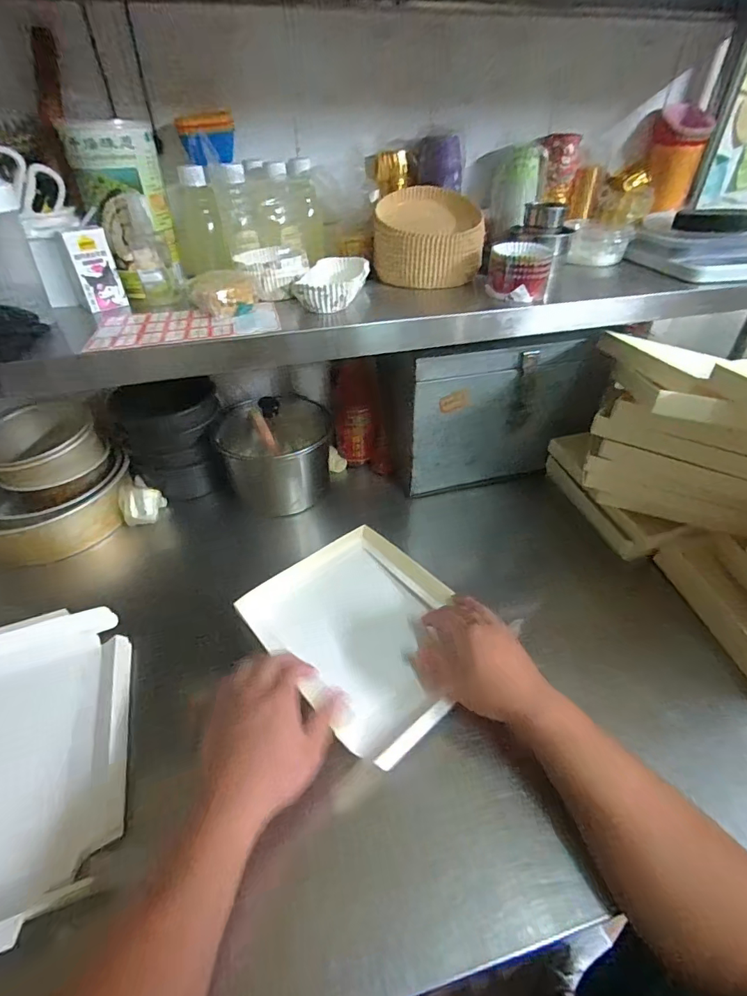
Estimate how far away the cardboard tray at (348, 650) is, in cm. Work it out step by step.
Opposite edges: (306, 557), (440, 722)
True span ≈ 26.7 cm
Span in pixels = √((440 - 306)² + (722 - 557)²) = 213 px
Focal length ≈ 460 px
Distance from the camera = focal length × true span / span in pixels = 460 × 26.7 / 213 = 57.7 cm
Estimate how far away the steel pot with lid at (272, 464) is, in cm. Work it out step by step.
Opposite edges: (274, 396), (274, 517)
True span ≈ 20.6 cm
Span in pixels = 517 - 396 = 121 px
Distance from the camera = focal length × true span / span in pixels = 460 × 20.6 / 121 = 78.3 cm
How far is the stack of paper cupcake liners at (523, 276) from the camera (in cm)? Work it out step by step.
Opposite edges: (487, 270), (551, 270)
True span ≈ 8.3 cm
Span in pixels = 551 - 487 = 64 px
Distance from the camera = focal length × true span / span in pixels = 460 × 8.3 / 64 = 59.7 cm
